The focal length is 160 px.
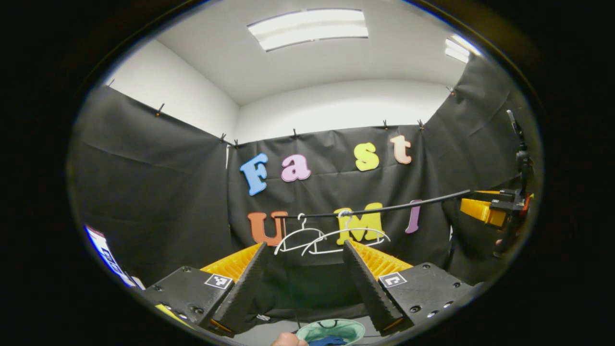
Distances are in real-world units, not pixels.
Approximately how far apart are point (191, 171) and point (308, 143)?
34.86 inches

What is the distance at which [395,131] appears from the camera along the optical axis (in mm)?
993

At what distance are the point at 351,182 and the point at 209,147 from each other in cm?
110.2

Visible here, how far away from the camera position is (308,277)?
2.736 feet

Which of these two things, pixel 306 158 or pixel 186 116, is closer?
pixel 306 158

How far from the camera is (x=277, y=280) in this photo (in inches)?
34.70

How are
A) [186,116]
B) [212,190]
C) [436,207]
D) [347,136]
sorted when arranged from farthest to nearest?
1. [186,116]
2. [347,136]
3. [212,190]
4. [436,207]

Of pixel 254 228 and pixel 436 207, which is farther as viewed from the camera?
pixel 254 228

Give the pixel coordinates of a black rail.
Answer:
(384,209)

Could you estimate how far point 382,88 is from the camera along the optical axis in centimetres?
164.9

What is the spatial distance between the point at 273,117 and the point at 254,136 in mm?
398

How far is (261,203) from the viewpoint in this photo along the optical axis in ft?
3.556

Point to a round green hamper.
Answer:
(353,329)

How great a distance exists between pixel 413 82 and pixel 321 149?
90.71 inches

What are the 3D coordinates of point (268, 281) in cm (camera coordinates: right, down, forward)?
(-29.3, 90.8, 89.1)

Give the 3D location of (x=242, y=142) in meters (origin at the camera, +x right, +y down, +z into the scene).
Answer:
(-0.575, -0.351, 1.261)

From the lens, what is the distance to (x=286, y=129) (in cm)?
187.1

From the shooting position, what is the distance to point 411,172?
2.906 feet

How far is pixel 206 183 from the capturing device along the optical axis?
3.014 feet
